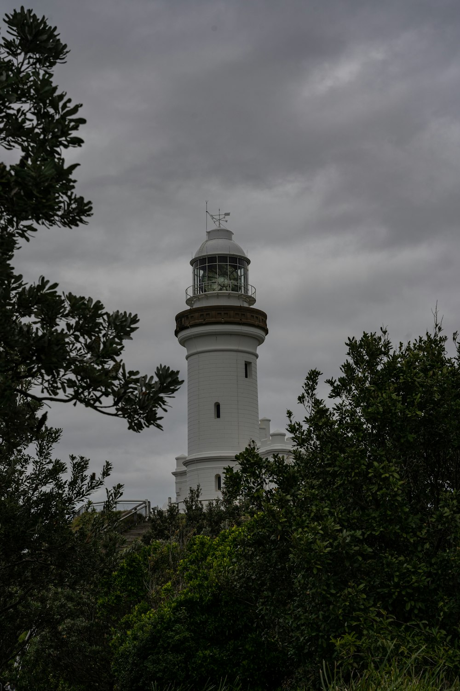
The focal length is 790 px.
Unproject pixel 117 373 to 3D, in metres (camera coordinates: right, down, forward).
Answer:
(-0.84, 0.21, 5.94)

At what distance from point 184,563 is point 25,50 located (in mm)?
12204

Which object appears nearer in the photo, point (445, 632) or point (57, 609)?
point (445, 632)

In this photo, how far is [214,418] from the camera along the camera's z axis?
41.0 m

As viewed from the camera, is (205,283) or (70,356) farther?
(205,283)

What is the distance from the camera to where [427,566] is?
9.61 m

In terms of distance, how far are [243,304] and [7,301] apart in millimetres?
37370

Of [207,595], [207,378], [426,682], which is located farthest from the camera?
[207,378]

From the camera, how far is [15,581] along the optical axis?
1067cm

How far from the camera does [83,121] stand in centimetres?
578

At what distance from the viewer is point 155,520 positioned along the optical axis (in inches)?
1025

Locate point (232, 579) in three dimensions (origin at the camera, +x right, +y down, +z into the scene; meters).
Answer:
(0.04, 3.74, 12.66)

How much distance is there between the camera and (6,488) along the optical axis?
1062cm

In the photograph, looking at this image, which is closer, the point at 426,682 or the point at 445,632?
the point at 426,682

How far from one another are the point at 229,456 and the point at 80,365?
34653 mm

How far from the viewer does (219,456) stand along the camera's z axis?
40031 mm

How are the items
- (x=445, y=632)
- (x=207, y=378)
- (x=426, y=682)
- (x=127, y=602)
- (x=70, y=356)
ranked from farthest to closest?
(x=207, y=378)
(x=127, y=602)
(x=445, y=632)
(x=426, y=682)
(x=70, y=356)

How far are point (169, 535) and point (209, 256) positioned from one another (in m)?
22.5

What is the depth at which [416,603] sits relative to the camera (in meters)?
9.48

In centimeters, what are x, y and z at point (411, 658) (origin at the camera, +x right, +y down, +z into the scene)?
(179, 309, 779)

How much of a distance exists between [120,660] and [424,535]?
6894 millimetres

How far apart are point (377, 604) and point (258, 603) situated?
107 inches

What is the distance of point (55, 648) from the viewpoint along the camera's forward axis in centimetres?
1702
